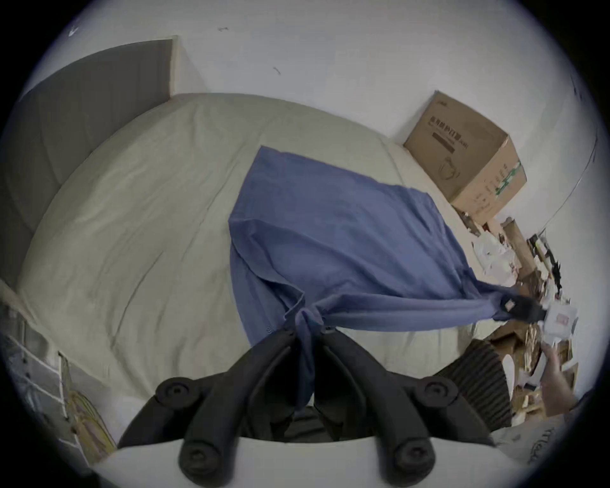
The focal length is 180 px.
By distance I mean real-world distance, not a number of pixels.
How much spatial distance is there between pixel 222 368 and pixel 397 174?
73.1 centimetres

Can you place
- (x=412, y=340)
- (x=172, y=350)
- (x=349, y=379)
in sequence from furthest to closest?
(x=412, y=340)
(x=172, y=350)
(x=349, y=379)

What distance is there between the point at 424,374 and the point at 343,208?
0.333m

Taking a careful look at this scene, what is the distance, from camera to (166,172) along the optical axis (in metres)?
0.271

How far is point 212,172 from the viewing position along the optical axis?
304 mm

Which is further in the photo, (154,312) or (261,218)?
(261,218)

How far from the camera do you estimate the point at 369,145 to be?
26.83 inches

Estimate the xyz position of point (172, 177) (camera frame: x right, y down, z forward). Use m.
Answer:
(-0.253, -0.128, 0.268)

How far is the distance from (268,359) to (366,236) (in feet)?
0.929

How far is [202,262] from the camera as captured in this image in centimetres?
20.9

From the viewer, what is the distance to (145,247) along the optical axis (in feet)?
0.620

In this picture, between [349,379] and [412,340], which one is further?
[412,340]

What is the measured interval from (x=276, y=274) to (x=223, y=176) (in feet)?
0.728

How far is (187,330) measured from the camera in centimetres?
15.9

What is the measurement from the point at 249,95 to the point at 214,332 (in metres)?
1.060

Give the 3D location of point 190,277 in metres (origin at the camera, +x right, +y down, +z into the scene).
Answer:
(-0.142, 0.040, 0.194)

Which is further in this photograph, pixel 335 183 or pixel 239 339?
pixel 335 183

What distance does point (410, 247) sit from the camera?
0.340 m

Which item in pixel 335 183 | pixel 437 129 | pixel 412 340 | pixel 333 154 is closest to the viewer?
pixel 412 340

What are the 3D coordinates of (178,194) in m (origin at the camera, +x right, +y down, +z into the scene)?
(-0.216, -0.086, 0.253)

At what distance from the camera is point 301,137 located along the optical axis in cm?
50.0

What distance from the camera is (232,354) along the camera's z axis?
6.38 inches

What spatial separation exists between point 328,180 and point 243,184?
0.186m
